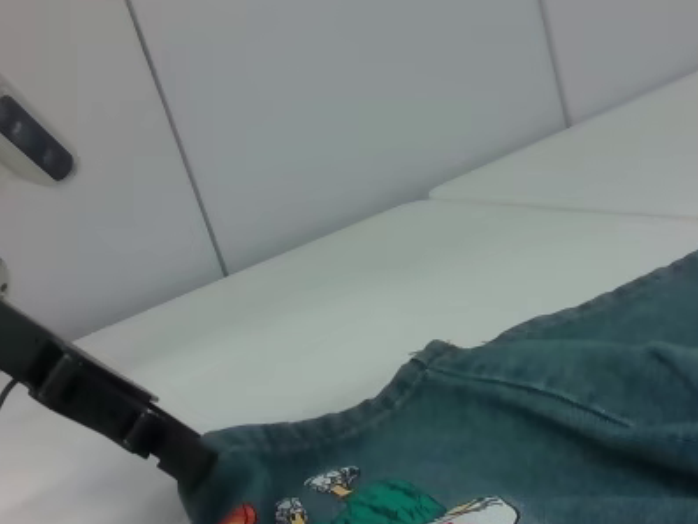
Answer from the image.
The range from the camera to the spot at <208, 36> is 91.1 cm.
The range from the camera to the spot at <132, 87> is 88.8 cm.
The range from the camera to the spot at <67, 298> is 88.7 cm.
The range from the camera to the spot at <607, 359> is 42.4 cm.
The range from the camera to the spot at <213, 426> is 60.2 cm.
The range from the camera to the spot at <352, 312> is 72.4 cm.
